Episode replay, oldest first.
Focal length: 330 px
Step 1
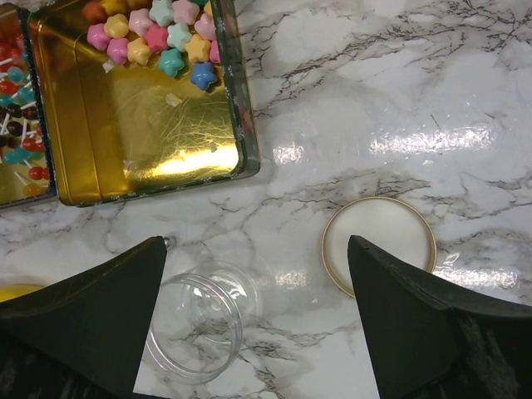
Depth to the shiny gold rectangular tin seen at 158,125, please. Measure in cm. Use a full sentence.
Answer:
Relative to the camera, the shiny gold rectangular tin seen at 158,125 sits at a depth of 30.4 centimetres.
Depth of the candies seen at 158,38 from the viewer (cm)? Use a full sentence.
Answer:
The range from the camera to the candies seen at 158,38 is 28.3 centimetres.
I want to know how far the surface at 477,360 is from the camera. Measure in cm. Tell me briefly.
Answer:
The surface at 477,360 is at a depth of 5.7 centimetres.
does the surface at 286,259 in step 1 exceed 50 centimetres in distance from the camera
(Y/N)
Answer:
N
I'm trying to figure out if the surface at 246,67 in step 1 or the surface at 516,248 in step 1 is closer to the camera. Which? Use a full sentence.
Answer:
Weighing the surface at 246,67 in step 1 against the surface at 516,248 in step 1 for camera distance, the nearer is the surface at 516,248 in step 1.
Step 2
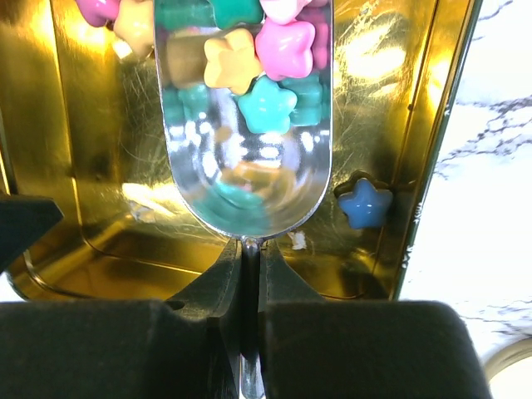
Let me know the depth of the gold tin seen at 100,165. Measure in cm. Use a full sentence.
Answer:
The distance from the camera to the gold tin seen at 100,165 is 17.5 centimetres.
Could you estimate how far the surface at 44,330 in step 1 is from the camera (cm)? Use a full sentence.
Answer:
The camera sees the surface at 44,330 in step 1 at a depth of 6.9 centimetres.
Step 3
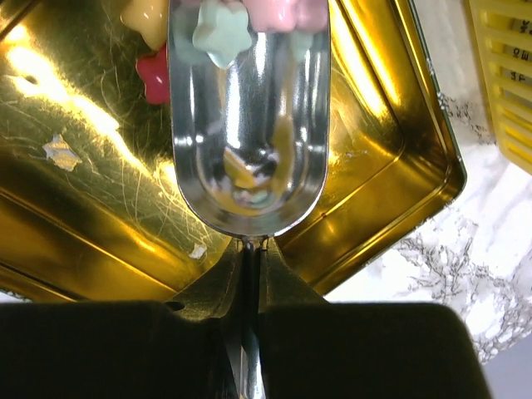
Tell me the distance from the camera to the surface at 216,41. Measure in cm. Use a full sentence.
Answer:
Looking through the camera, the surface at 216,41 is about 10.5 centimetres away.
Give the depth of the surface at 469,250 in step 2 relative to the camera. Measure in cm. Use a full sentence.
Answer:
The surface at 469,250 in step 2 has a depth from the camera of 15.8 centimetres.
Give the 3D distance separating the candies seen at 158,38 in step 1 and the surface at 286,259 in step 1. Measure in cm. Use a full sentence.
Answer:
The 3D distance between the candies seen at 158,38 in step 1 and the surface at 286,259 in step 1 comes to 22.4 centimetres.
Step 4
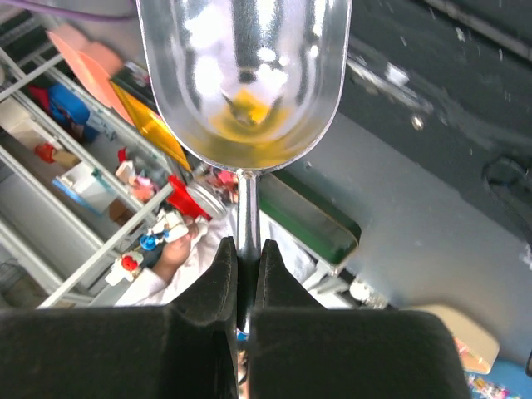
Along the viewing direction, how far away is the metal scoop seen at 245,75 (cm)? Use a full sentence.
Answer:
The metal scoop seen at 245,75 sits 11.1 centimetres from the camera.
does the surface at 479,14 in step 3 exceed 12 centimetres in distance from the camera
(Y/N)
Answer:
Y
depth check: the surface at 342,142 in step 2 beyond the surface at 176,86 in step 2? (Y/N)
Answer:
Y
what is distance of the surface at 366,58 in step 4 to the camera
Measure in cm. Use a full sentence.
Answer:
The z-distance from the camera to the surface at 366,58 in step 4 is 25.6 centimetres.
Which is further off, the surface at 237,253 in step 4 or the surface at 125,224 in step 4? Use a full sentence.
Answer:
Out of the surface at 237,253 in step 4 and the surface at 125,224 in step 4, the one further from the camera is the surface at 125,224 in step 4.
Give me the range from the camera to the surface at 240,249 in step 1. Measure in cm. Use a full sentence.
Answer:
The surface at 240,249 in step 1 sits 29.5 centimetres from the camera.
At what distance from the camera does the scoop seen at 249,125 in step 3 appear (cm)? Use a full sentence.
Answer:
The distance between the lens and the scoop seen at 249,125 in step 3 is 11.8 centimetres.
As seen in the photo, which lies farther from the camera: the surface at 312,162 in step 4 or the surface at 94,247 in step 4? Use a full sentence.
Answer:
Between the surface at 312,162 in step 4 and the surface at 94,247 in step 4, the one lying at greater depth is the surface at 94,247 in step 4.
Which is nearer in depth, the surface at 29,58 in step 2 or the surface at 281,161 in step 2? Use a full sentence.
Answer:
Measured from the camera, the closer of the surface at 29,58 in step 2 and the surface at 281,161 in step 2 is the surface at 281,161 in step 2.
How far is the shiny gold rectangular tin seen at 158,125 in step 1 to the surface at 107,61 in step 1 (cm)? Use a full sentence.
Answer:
The actual distance between the shiny gold rectangular tin seen at 158,125 in step 1 and the surface at 107,61 in step 1 is close to 8.6 centimetres.
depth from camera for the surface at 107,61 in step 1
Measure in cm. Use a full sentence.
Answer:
The surface at 107,61 in step 1 lies at roughly 31.5 centimetres from the camera.
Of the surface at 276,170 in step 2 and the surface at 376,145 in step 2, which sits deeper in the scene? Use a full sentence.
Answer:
Comparing the surface at 276,170 in step 2 with the surface at 376,145 in step 2, the object at greater depth is the surface at 376,145 in step 2.
